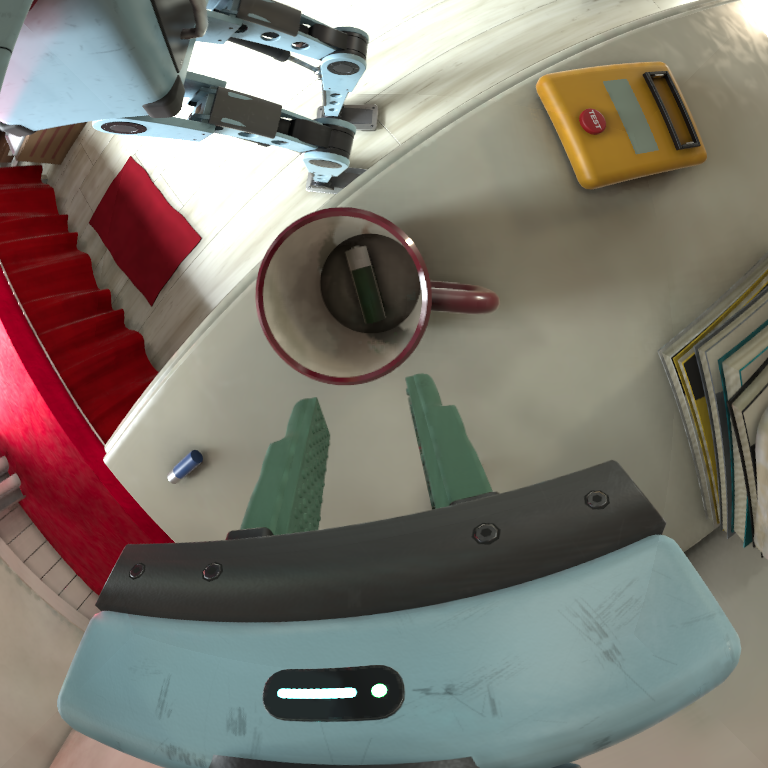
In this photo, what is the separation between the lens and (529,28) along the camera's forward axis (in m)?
0.764

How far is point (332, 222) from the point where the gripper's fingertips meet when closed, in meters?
0.088

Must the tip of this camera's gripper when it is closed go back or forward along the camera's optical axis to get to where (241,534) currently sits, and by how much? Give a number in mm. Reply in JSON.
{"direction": "back", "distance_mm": 73}

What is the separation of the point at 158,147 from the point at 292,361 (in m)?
1.492

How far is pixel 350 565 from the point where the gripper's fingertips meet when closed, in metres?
0.098

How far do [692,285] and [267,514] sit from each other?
320 millimetres

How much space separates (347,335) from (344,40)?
27.23 inches

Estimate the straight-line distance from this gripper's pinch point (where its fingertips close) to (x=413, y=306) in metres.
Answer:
0.112

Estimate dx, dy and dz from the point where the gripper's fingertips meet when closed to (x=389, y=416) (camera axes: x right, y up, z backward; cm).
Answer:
(1.1, -1.5, -12.5)

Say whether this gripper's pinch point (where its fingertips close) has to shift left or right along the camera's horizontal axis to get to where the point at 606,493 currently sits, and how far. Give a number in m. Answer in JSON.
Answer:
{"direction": "right", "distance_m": 0.047}

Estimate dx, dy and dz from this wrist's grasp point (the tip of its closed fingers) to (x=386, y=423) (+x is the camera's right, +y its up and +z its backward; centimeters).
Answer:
(0.9, -2.0, -12.7)

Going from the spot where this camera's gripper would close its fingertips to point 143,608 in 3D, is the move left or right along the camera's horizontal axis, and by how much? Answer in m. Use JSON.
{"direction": "left", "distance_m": 0.038}

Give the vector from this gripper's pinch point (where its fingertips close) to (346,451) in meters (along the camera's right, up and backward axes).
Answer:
(-0.023, -0.044, -0.139)

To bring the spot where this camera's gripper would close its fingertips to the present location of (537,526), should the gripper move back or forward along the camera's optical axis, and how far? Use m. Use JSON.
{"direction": "back", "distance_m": 0.098}

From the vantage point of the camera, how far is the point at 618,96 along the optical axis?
155 mm

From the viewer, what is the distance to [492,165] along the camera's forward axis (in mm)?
209

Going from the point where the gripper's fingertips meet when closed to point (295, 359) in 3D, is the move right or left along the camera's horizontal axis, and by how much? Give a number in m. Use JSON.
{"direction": "left", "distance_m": 0.034}

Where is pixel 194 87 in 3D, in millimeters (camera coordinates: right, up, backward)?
(-295, 461, -390)

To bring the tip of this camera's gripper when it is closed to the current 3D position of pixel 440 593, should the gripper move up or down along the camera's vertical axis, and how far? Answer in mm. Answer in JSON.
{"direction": "down", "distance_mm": 21}

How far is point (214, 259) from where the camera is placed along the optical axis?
116.3 cm
